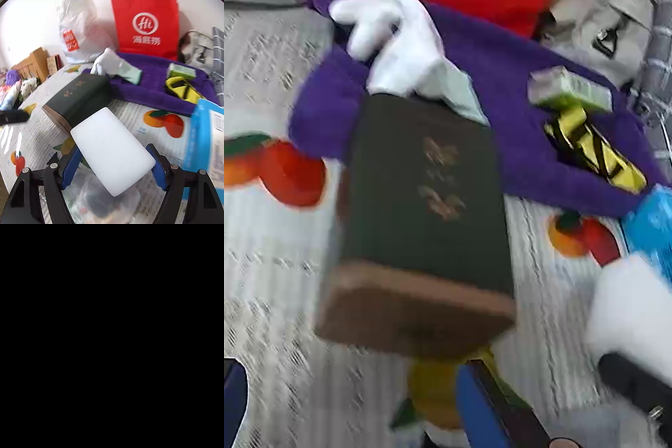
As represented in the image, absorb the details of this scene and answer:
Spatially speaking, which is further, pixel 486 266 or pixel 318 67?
pixel 318 67

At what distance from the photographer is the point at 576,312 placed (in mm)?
278

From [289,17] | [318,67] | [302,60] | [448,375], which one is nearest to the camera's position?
[448,375]

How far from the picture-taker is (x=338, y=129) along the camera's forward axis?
238 millimetres

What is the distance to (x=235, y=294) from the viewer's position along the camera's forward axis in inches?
7.11

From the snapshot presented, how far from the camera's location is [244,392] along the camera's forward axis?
10.2cm

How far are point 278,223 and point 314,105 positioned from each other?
7.4 centimetres

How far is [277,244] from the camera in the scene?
0.674 feet

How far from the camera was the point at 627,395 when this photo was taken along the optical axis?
172mm

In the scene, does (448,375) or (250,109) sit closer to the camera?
(448,375)

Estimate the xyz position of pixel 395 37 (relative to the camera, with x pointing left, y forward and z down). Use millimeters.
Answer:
(28, 244, -118)

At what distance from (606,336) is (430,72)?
172 millimetres

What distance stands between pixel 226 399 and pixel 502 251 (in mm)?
130

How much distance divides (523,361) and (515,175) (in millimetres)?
126

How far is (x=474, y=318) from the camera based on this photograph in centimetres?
16.9

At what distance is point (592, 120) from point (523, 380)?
339 millimetres

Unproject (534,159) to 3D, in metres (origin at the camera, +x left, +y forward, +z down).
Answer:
(-0.062, 0.289, -0.045)

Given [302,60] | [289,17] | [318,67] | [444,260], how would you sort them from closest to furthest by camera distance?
1. [444,260]
2. [318,67]
3. [302,60]
4. [289,17]

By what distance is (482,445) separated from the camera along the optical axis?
0.09 m

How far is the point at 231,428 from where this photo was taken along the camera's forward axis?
8.7 cm

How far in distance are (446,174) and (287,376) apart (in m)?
0.12

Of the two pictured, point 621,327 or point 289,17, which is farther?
point 289,17

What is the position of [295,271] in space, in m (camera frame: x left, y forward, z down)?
(0.078, 0.202, 0.024)
